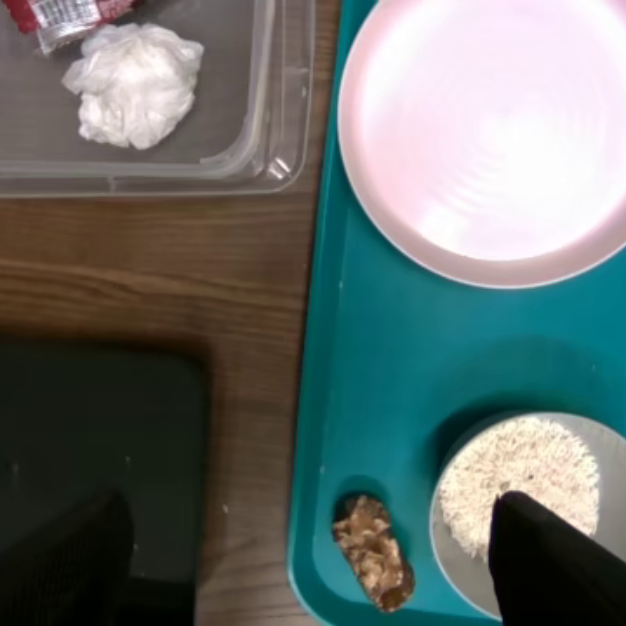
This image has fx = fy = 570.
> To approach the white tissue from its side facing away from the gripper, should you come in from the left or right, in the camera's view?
Left
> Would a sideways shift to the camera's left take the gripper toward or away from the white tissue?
Toward
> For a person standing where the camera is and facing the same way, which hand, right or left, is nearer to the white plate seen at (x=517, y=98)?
Right
